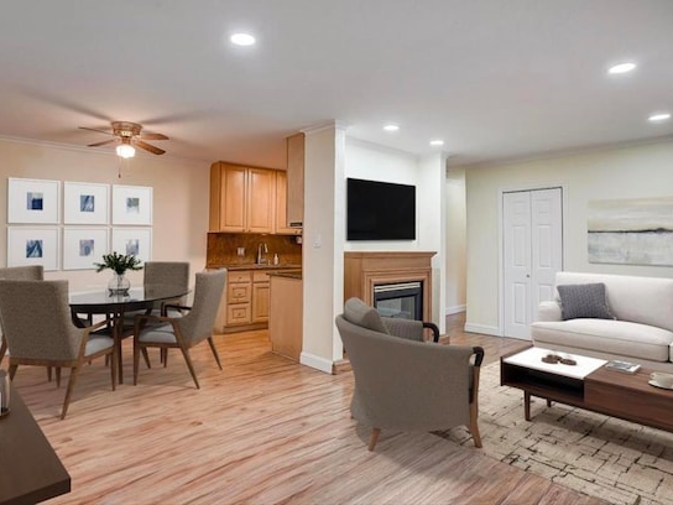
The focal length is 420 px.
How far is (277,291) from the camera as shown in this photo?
4.84 m

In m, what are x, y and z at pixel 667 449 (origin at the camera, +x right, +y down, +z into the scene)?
(2.04, 1.21, 2.62)

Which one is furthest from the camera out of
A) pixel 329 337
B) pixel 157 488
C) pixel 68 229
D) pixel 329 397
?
pixel 68 229

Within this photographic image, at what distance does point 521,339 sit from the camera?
565 centimetres

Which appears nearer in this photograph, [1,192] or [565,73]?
[565,73]

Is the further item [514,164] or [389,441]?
[514,164]

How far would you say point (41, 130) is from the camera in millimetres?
4324

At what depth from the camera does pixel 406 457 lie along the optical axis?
2491mm

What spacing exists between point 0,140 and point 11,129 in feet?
1.47

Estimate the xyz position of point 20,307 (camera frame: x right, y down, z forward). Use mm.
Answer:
(-2240, 390, 2961)

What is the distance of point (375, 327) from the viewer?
2562mm

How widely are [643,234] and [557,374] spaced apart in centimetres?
289

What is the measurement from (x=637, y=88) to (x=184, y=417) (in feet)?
13.6

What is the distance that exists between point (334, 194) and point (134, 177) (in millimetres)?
3005

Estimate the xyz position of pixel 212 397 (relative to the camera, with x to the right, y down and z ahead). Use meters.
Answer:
(-1.01, 1.18, 3.41)

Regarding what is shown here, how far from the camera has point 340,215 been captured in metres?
4.14

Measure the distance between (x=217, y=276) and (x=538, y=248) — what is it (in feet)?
13.5

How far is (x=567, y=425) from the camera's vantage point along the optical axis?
296 cm

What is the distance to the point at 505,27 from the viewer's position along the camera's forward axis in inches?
89.9

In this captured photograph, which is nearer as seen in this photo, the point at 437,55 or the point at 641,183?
the point at 437,55

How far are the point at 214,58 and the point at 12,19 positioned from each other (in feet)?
3.41

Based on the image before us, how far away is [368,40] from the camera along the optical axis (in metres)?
2.43

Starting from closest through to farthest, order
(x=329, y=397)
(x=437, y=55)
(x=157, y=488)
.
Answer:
(x=157, y=488)
(x=437, y=55)
(x=329, y=397)
